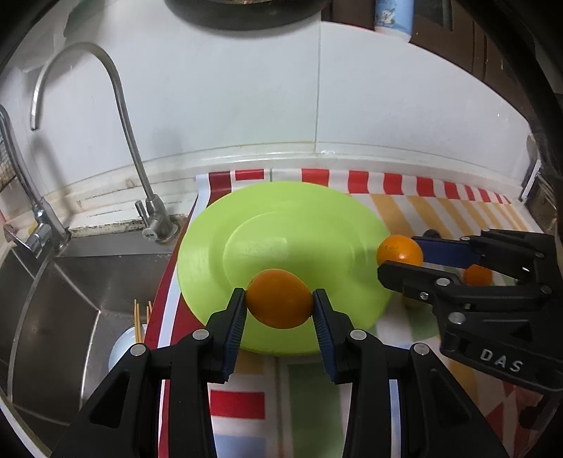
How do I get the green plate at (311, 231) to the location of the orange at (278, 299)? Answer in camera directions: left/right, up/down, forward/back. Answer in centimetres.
left: 3.7; down: 3.9; back: 13.7

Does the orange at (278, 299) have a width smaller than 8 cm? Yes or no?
yes

